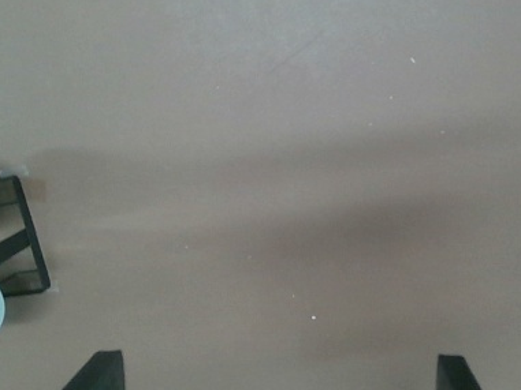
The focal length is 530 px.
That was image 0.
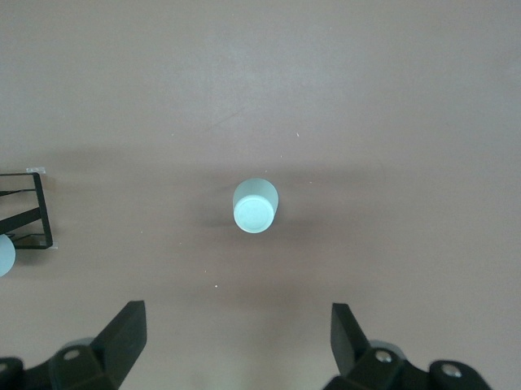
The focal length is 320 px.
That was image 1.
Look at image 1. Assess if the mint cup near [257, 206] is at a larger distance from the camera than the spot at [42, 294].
no
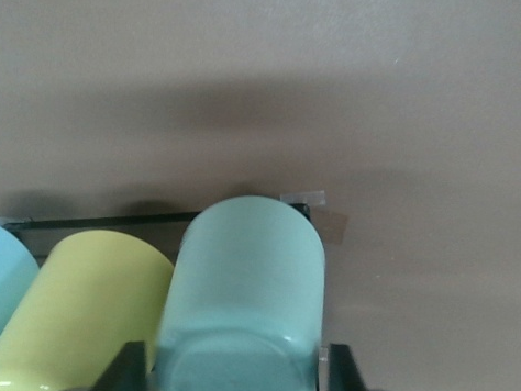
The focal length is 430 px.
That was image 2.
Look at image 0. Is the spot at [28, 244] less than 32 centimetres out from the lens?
no
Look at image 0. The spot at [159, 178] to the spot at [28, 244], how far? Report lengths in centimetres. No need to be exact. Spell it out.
sixteen centimetres
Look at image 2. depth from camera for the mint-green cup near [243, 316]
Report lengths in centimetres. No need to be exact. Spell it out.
thirteen centimetres
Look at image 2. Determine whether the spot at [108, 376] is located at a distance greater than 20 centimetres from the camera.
no
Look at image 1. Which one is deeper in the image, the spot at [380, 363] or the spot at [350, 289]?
the spot at [350, 289]
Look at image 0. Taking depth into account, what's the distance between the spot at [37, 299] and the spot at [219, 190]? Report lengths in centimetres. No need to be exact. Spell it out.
twenty-four centimetres
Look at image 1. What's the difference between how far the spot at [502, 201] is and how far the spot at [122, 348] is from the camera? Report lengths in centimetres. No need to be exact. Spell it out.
forty centimetres
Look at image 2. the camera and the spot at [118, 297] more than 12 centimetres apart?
yes
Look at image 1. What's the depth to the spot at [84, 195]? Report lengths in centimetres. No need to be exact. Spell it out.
fifty-two centimetres
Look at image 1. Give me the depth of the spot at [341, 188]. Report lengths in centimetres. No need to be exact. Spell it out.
fifty-two centimetres
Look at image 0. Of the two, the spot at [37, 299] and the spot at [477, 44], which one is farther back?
the spot at [37, 299]
